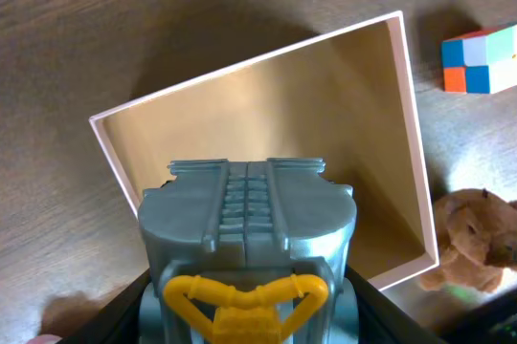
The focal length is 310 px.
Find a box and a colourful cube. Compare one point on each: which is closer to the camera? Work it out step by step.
Box: pixel (312, 100), depth: about 28.8 cm
Colourful cube: pixel (491, 57), depth: about 25.9 cm
Depths: 25.9 < 28.8
Closer: colourful cube
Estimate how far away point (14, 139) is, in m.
0.250
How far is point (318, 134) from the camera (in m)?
0.299
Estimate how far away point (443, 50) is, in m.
0.300
